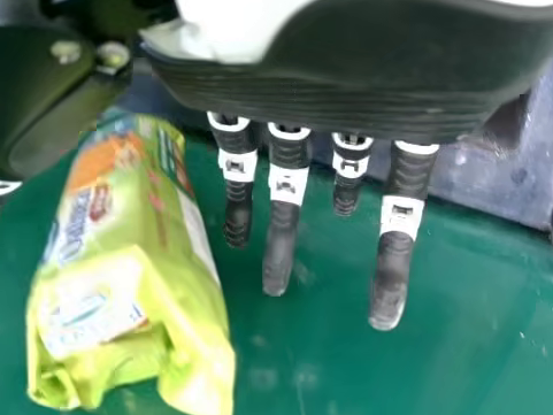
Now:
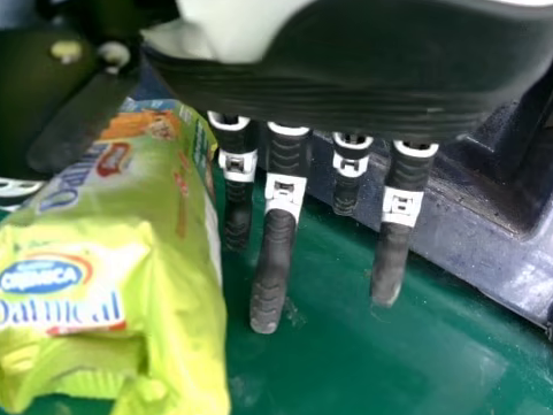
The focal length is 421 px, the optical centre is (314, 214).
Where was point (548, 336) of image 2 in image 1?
[552, 239]
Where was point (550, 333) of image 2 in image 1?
[552, 237]
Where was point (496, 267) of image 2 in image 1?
[490, 186]
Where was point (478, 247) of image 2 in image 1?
[469, 172]
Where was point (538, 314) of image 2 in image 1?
[539, 220]
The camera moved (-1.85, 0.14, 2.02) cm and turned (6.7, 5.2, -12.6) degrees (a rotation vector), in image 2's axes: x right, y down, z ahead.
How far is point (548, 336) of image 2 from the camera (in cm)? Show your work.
In image 1: (552, 239)
Lens distortion: too large to triangulate
Depth ≈ 17.8 cm
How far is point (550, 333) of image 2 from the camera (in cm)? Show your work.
In image 1: (552, 237)
Lens distortion: too large to triangulate
Depth ≈ 17.9 cm
